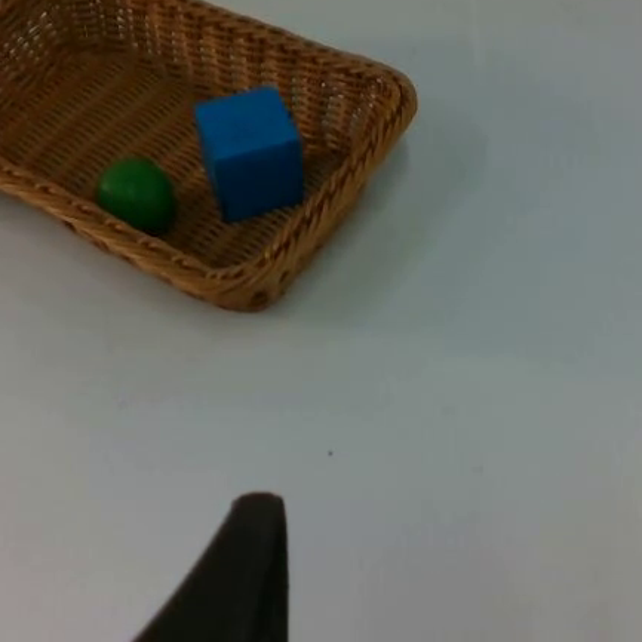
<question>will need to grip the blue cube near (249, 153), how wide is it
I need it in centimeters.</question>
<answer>5.6 cm</answer>
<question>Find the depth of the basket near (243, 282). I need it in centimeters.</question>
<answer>44.1 cm</answer>
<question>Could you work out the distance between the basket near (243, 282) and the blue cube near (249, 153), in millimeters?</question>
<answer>91 mm</answer>
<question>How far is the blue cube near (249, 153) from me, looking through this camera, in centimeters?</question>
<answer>49.6 cm</answer>
